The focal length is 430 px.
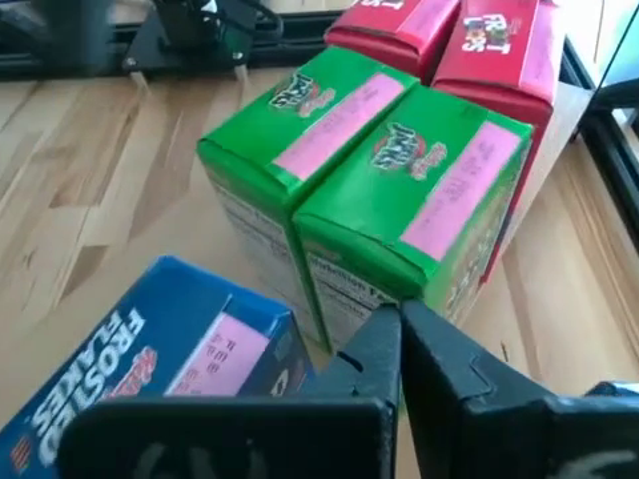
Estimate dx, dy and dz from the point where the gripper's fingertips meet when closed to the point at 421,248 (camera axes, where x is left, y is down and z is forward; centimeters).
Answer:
(-0.6, -1.7, 0.2)

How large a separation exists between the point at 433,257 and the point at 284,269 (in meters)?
0.07

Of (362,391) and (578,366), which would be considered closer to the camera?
(362,391)

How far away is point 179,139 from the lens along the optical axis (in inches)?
15.97

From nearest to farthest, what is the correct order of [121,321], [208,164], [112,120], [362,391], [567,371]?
[362,391], [121,321], [208,164], [567,371], [112,120]

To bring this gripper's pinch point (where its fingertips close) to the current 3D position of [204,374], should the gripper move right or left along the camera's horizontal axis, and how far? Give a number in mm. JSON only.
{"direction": "left", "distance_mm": 44}

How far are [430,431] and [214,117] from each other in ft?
1.29

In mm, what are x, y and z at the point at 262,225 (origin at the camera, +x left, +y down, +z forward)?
(19, -5, 149)

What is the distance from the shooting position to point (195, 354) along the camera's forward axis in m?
0.10

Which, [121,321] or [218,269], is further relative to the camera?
[218,269]

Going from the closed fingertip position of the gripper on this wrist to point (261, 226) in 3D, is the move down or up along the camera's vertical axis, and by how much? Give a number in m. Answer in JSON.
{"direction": "up", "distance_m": 0.023}

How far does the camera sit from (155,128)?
41.8cm

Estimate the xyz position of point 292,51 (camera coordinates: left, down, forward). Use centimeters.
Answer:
(2.7, -19.2, 44.5)

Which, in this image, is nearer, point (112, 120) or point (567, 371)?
point (567, 371)

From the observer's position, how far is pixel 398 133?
0.441 feet

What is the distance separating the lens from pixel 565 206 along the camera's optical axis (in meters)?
0.31

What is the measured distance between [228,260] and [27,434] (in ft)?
0.58

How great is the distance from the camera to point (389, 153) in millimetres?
130

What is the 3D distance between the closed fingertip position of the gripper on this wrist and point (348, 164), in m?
0.05

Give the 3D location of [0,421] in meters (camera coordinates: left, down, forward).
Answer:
(0.156, 0.089, 0.225)

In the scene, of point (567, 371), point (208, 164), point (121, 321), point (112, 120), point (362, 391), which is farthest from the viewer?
point (112, 120)

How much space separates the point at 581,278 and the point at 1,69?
0.59m

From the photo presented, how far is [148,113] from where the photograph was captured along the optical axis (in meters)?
0.43

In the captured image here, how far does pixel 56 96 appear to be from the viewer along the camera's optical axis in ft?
1.52

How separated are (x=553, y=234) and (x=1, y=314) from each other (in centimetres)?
39.3

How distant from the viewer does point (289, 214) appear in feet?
0.42

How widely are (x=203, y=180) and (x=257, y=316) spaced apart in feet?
0.95
